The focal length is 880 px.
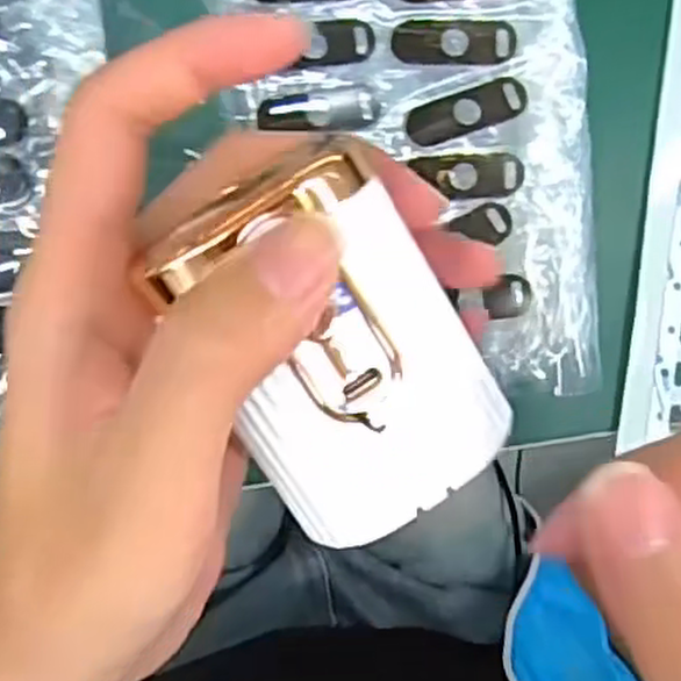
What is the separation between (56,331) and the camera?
0.18 meters

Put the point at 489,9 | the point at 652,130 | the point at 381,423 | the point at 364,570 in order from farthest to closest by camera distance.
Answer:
1. the point at 364,570
2. the point at 652,130
3. the point at 489,9
4. the point at 381,423

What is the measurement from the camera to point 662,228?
33.1 cm

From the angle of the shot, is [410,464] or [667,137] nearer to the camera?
[410,464]

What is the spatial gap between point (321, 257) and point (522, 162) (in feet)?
0.53

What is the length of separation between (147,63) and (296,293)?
0.229ft

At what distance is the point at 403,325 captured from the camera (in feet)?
0.58

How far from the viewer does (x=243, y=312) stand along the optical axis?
0.15 m

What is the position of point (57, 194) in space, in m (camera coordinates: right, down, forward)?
(-0.060, -0.031, 0.186)

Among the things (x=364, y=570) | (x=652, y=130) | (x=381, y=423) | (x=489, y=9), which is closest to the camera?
(x=381, y=423)

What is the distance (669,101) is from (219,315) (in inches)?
9.51

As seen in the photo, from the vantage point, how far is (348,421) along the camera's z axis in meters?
0.17

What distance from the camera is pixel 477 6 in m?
0.29

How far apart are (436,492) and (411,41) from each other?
0.560 ft

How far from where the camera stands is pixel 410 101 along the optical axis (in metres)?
0.30

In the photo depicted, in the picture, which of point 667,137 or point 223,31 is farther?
point 667,137

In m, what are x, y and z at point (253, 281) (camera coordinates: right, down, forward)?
(-0.015, -0.010, 0.153)

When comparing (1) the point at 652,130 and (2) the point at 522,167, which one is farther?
(1) the point at 652,130

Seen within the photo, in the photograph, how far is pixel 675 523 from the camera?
15.8 cm

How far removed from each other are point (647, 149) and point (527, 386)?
0.10m

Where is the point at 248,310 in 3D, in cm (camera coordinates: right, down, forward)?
(-1.6, -0.5, 15.2)

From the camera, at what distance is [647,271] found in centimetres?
33.0

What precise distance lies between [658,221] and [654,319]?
0.04m
